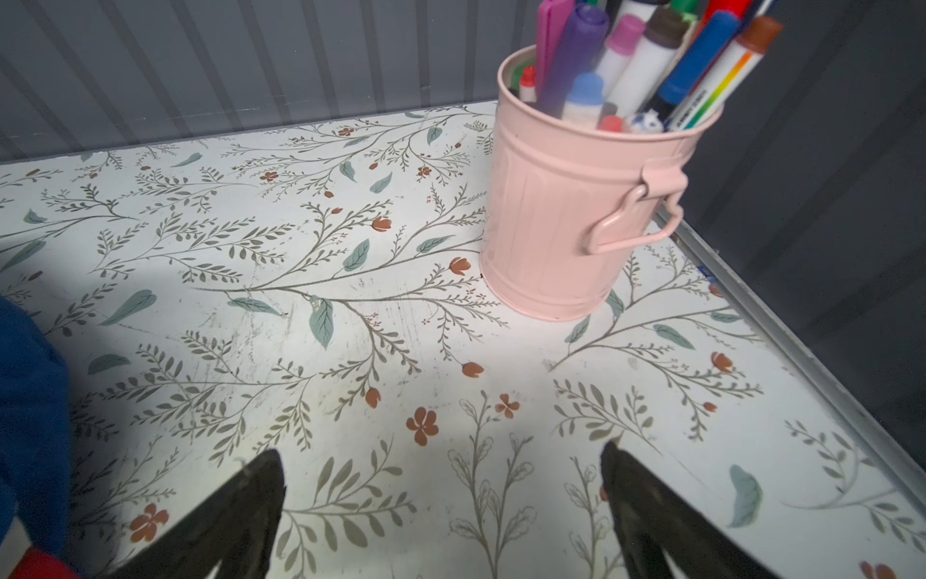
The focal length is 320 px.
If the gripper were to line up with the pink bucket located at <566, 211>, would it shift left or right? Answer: Right, no doubt.
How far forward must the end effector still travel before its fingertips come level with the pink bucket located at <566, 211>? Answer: 9 centimetres ahead.
